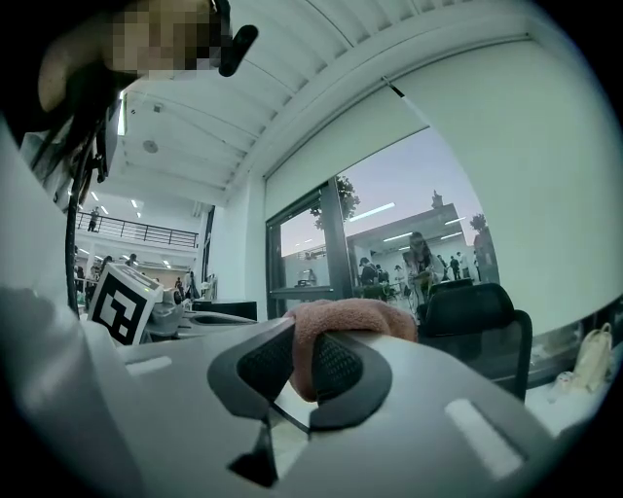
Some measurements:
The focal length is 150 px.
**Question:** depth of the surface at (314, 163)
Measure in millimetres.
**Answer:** 1238 mm

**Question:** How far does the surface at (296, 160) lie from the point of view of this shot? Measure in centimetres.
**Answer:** 145.7 cm

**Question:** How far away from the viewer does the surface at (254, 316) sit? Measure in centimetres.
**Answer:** 87.2 cm

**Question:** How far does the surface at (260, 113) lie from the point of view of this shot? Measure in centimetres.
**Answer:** 130.7 cm

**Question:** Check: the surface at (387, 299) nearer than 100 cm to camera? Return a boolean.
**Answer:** True

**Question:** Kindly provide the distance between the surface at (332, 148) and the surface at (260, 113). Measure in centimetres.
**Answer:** 105.3 cm

